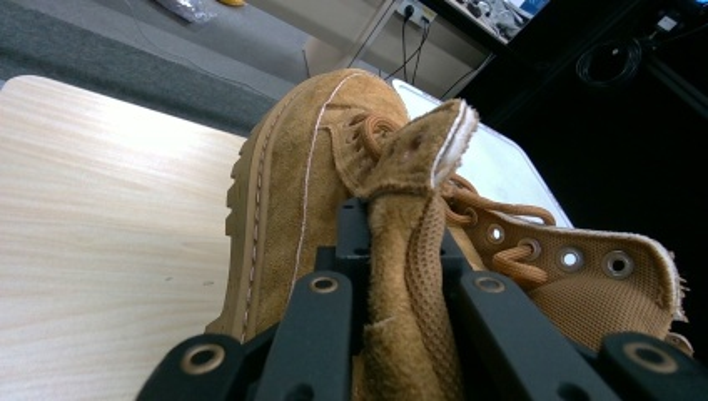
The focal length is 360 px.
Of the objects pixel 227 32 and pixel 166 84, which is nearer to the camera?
pixel 166 84

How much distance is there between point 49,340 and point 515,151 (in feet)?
1.667

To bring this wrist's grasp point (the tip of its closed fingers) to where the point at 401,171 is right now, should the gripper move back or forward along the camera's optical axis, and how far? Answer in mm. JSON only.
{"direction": "back", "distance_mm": 20}

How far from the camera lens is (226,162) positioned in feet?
1.386

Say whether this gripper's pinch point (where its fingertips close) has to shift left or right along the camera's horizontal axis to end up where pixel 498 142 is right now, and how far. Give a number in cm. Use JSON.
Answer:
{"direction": "right", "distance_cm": 17.4}

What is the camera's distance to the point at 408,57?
162.8cm

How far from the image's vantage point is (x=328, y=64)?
180.1cm

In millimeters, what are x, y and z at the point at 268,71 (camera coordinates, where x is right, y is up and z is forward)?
(-427, 643, 1790)

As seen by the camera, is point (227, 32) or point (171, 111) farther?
point (227, 32)

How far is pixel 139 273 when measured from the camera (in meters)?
0.296

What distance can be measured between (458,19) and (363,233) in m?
1.149

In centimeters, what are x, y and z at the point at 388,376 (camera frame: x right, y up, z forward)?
(0.7, -3.4, 7.0)

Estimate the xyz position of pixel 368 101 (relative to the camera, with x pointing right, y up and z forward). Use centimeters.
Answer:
(0.7, 5.0, 18.1)

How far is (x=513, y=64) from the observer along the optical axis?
121.4 cm

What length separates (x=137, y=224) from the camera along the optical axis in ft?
1.047

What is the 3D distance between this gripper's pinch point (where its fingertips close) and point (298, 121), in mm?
77

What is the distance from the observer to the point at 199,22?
1721mm

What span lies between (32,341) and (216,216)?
0.557 ft

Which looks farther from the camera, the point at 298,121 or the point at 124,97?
the point at 124,97

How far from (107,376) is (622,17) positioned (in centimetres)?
138.8

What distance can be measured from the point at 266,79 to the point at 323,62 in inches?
12.27

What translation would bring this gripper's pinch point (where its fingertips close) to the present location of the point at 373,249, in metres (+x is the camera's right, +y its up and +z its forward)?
(-0.005, -0.004, -0.029)

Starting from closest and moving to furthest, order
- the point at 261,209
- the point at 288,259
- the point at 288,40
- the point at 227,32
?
the point at 288,259
the point at 261,209
the point at 227,32
the point at 288,40

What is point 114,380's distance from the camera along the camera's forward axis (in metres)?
0.246

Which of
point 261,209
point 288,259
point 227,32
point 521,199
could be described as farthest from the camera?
point 227,32

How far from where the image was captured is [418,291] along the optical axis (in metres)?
0.076

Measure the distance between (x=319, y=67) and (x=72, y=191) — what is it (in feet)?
5.637
